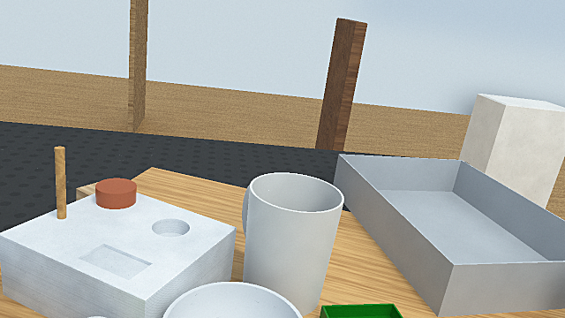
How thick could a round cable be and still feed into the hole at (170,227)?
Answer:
1.3 inches
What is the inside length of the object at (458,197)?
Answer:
11.1 inches
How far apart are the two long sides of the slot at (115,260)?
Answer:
1.0 inches
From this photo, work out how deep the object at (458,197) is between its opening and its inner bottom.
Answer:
2.2 inches
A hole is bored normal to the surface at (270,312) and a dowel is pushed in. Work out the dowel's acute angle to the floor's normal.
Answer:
69°
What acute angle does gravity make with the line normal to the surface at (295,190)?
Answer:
88°
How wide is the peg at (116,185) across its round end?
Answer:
1.4 inches
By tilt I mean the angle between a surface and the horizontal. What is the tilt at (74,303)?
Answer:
90°
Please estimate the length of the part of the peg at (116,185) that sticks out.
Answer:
0.6 inches
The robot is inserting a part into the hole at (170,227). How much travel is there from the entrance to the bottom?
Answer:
0.6 inches
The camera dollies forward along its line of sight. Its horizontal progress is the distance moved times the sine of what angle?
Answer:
71°
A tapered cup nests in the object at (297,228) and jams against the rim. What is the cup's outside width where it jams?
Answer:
3.1 inches
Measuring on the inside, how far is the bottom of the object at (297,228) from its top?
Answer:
3.9 inches
